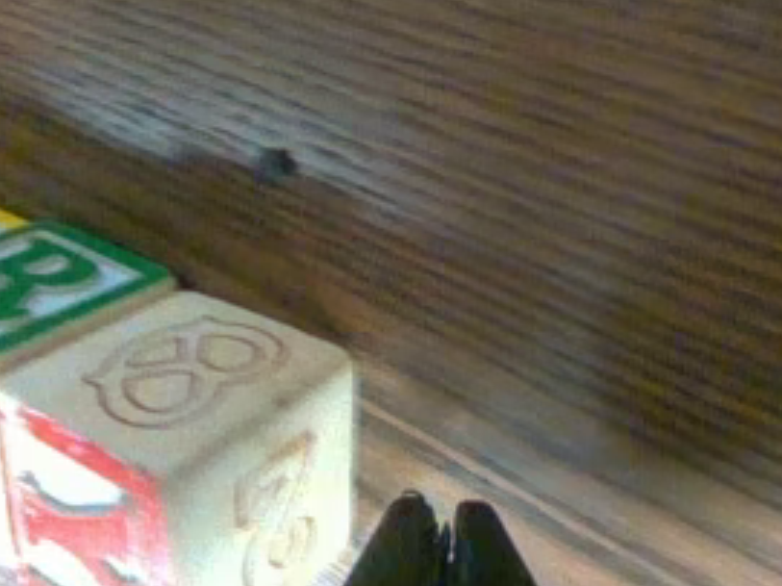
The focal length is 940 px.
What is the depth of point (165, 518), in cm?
9.2
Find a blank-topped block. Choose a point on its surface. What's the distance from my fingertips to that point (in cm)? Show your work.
Where the fingertips would meet: pixel (434, 546), depth: about 9.5 cm
Blank-topped block: pixel (177, 437), depth: about 9.7 cm
Forward = object depth - fingertip depth = 9.7 - 9.5 = 0.2 cm
Right of the fingertips: about -2.7 cm
Down from the fingertips: about -1.1 cm
Straight-line distance = sqrt(forward^2 + right^2 + down^2) = sqrt(0.2^2 + (-2.7)^2 + (-1.1)^2) = 2.9 cm
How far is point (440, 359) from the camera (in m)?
0.11
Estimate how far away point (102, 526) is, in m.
0.10
